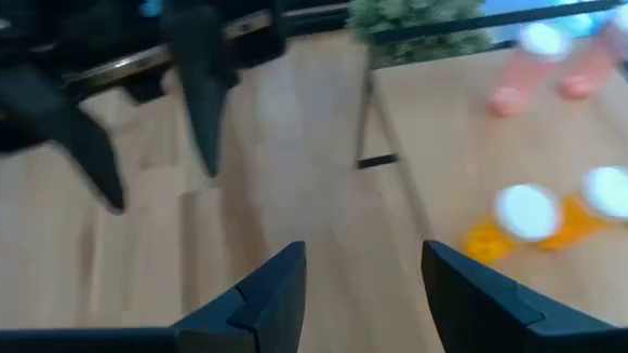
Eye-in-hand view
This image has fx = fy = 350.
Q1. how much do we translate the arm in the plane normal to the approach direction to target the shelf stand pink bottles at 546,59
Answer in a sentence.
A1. Lining up the fingers on the shelf stand pink bottles at 546,59 means moving them 0.112 m right and 0.058 m up.

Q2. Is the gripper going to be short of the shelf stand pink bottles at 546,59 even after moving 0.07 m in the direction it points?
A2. Yes

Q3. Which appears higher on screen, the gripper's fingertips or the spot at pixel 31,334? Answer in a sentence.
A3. In the frame, the gripper's fingertips appear higher than the spot at pixel 31,334.

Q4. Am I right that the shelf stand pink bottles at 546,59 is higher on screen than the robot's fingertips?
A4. Yes.

